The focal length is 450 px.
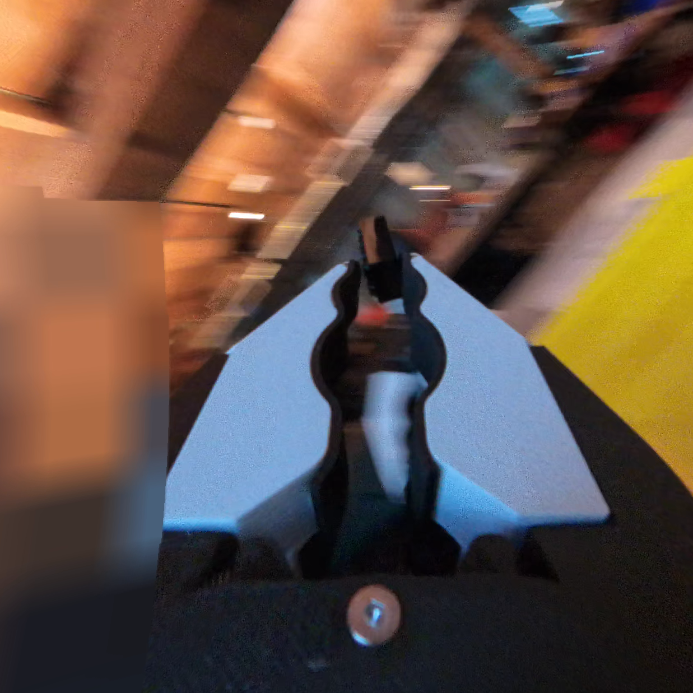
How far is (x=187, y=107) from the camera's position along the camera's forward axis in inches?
143.43

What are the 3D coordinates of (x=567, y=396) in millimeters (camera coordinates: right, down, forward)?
(42, 9, 82)

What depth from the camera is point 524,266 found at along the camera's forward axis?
1.77 meters

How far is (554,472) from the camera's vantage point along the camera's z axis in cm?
7.0

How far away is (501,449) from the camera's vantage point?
0.07 meters

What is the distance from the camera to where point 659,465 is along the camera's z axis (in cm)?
6.9

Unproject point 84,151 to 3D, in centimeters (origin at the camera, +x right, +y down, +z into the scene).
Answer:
(-173.7, -132.6, 305.7)

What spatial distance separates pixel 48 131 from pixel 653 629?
12.193 ft

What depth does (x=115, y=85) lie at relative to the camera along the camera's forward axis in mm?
2886

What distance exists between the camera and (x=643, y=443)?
0.07 meters

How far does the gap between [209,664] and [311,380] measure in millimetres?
47

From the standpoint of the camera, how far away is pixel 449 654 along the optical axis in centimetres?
5.0

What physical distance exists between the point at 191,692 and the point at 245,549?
0.02m

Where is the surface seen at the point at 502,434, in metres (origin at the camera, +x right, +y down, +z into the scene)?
(0.027, 0.014, 0.076)

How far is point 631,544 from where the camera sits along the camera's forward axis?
61mm
